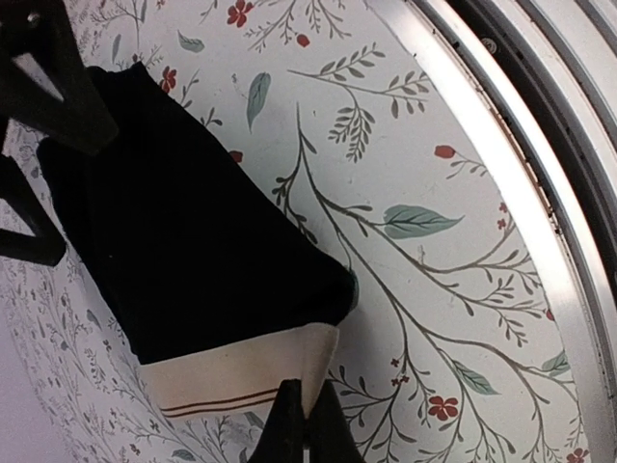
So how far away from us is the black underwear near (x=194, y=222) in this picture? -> 15.9 cm
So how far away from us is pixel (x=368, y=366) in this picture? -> 15.0 cm
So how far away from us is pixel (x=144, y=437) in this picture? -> 24.6 cm
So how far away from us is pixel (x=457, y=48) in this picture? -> 11.9 cm
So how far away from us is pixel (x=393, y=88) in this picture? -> 13.2 cm
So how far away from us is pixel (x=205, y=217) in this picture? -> 15.7 cm
